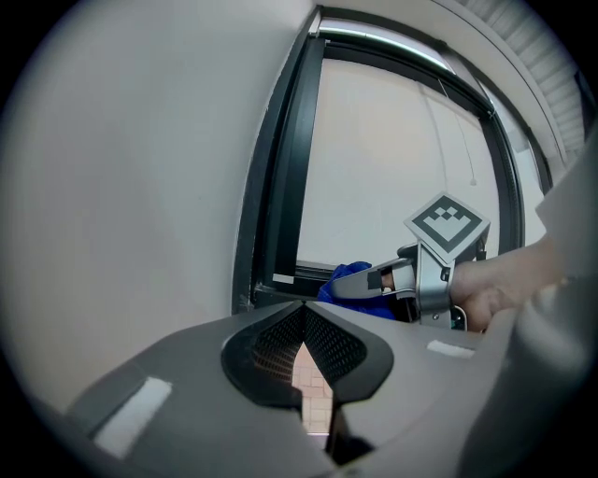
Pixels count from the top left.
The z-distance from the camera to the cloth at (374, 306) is 13.1cm.
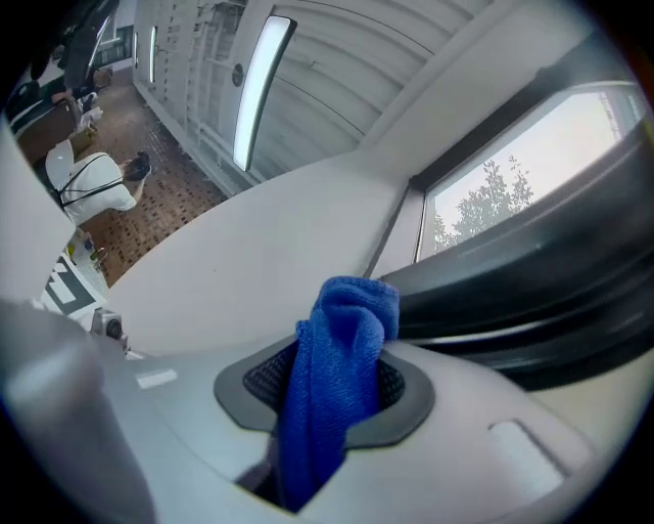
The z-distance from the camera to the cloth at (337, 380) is 6.5cm.
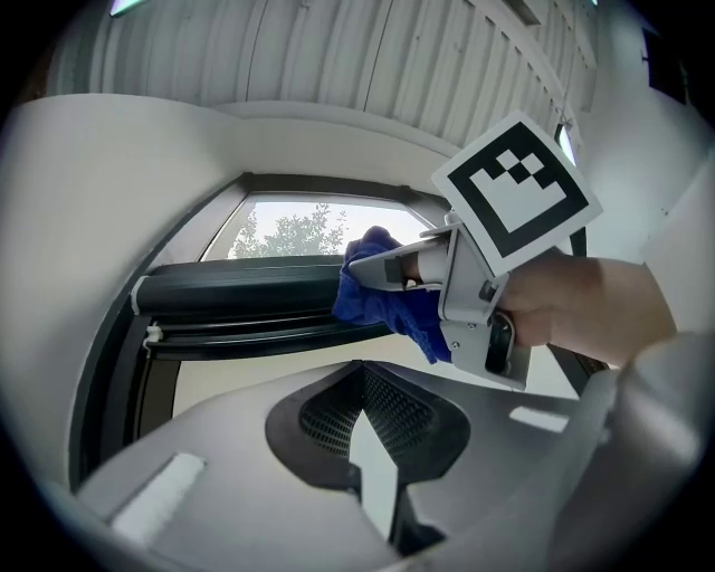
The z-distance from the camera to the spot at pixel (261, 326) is 17.7cm.
